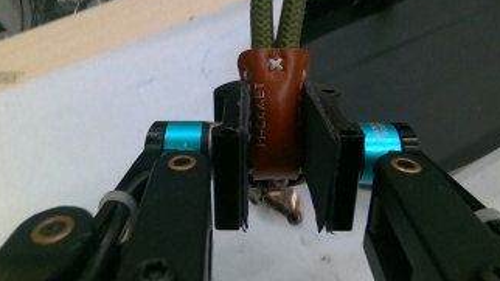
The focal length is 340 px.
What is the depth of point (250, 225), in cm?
20.0
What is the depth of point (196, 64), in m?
0.27
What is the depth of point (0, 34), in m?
1.13
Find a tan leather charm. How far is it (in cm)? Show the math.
Location: (274, 67)
Opposite edges: (273, 48), (273, 179)
Apparent size = 179 - 48 = 131 px
Actual size ≈ 3.4 cm
Depth = focal length × actual size / apparent size = 340 × 3.4 / 131 = 8.8 cm
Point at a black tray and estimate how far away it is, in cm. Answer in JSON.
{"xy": [443, 59], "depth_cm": 25.6}
